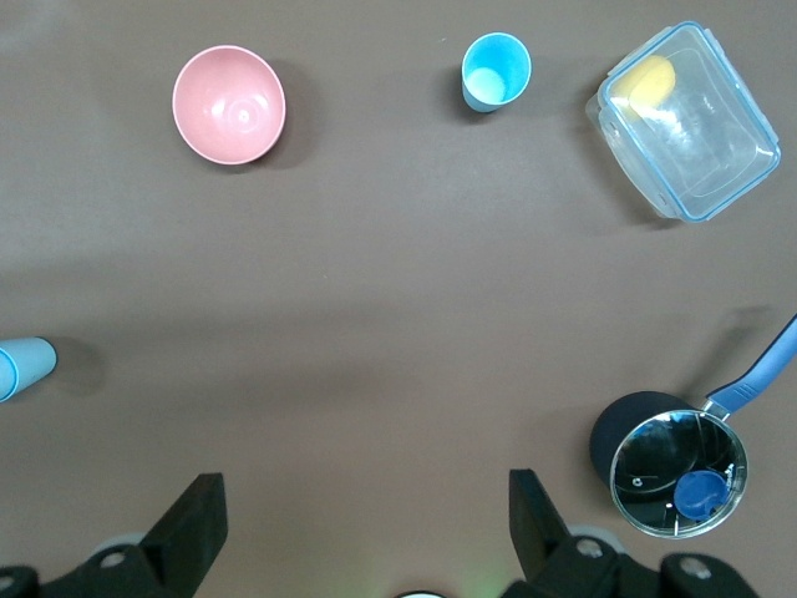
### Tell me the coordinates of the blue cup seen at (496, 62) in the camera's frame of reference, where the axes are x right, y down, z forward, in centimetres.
11.5, -28.9, 58.1

